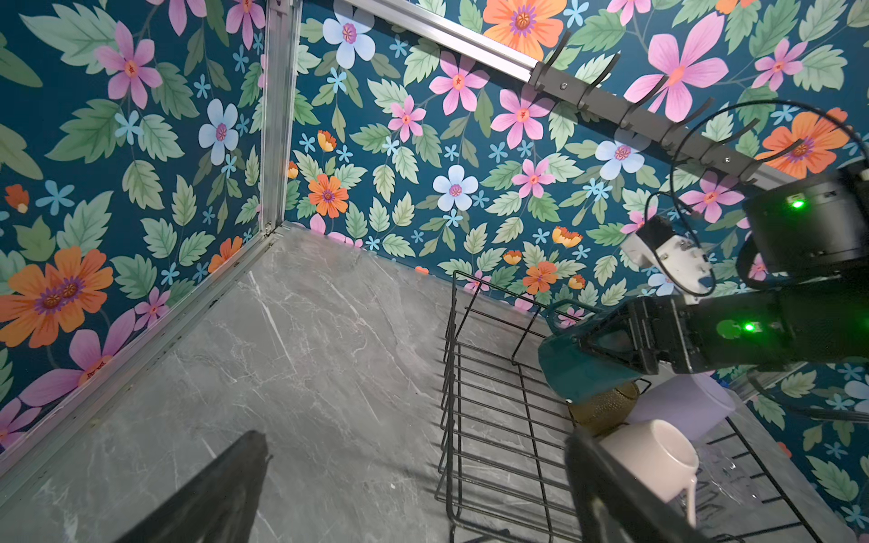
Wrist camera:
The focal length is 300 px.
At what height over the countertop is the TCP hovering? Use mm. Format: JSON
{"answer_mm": 278}

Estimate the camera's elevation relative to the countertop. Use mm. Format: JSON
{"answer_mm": 369}

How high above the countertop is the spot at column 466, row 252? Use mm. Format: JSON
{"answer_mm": 61}

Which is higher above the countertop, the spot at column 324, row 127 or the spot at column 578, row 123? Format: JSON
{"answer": "spot at column 578, row 123"}

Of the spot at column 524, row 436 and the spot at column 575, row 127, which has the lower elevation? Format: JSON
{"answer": "spot at column 524, row 436"}

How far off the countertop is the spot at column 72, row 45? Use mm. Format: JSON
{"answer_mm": 275}

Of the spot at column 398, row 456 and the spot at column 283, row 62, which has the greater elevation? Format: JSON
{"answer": "spot at column 283, row 62"}

